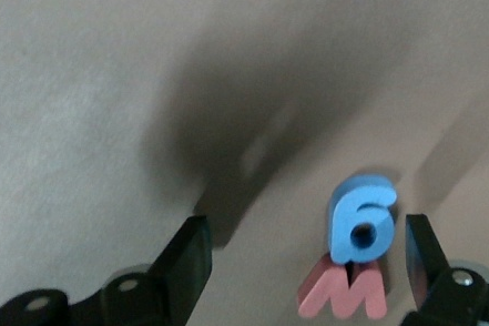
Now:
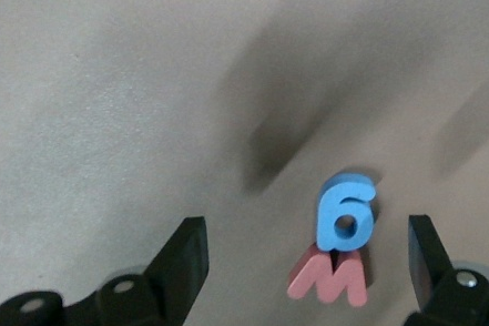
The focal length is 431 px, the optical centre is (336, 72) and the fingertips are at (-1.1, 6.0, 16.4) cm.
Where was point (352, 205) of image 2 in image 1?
[371, 211]
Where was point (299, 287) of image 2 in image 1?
[312, 305]
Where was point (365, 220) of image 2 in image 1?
[384, 227]
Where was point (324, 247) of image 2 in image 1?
[339, 259]
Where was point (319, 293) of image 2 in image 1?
[334, 309]
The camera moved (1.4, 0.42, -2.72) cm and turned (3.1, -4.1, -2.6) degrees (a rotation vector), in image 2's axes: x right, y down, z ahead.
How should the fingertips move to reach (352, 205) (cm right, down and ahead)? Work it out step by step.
In image 1: (371, 211)
Lens distortion: small
With the camera's turn undone = (371, 211) rotated by (-3.1, 4.1, 2.6) degrees = (396, 241)
Parallax in x = 396 - 352 = 44 px
Pixels from centre = 396 - 336 = 60 px
Depth = (focal length · move right - pixels from centre · move ahead) / parallax = (431 · 1.4 - 60 · (-2.72)) / 44 = (603.4 - (-163.2)) / 44 = 766.6 / 44 = 17.4 cm
Right of the camera = (x - centre x) · depth / focal length = (352 - 336) · 17.4 / 431 = 0.6 cm
Down from the camera = (y - centre y) · depth / focal length = (205 - 72) · 17.4 / 431 = 5.4 cm
From the fingertips = (right, down, depth) - fingertips = (0.6, 5.4, 17.4) - (-1.1, 6.0, 16.4) = (1.7, -0.6, 1.0) cm
Is that point where the fingertips would close? maybe
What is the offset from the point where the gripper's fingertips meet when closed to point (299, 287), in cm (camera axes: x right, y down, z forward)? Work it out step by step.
In image 1: (312, 305)
Lens distortion: small
With the camera's turn undone = (312, 305) rotated by (-3.1, 4.1, 2.6) degrees = (331, 335)
Parallax in y = 335 - 287 = 48 px
Pixels from centre = 335 - 72 = 263 px
Depth = (focal length · move down - pixels from centre · move ahead) / parallax = (431 · 0.42 - 263 · (-2.72)) / 48 = (181.02 - (-715.36)) / 48 = 896.38 / 48 = 18.7 cm
Right of the camera = (x - centre x) · depth / focal length = (299 - 336) · 18.7 / 431 = -1.6 cm
Down from the camera = (y - centre y) · depth / focal length = (287 - 72) · 18.7 / 431 = 9.3 cm
From the fingertips = (right, down, depth) - fingertips = (-1.6, 9.3, 18.7) - (-1.1, 6.0, 16.4) = (-0.5, 3.3, 2.3) cm
Is that point where the fingertips would close? no
